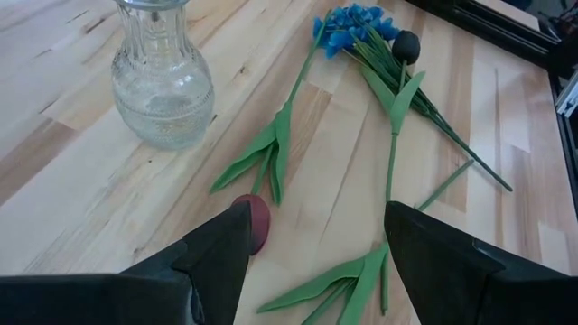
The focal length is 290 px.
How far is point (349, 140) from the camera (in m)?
0.315
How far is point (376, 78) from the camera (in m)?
0.356
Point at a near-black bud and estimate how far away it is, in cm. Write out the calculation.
Position in the image: (407, 45)
Edge pixels: (401, 61), (412, 32)
Apparent size = sqrt((412 - 401)^2 + (61 - 32)^2) = 31 px
True size: about 3.8 cm
Depth = focal length * true size / apparent size = 290 * 3.8 / 31 = 35.5 cm
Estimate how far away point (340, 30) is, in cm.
38.1
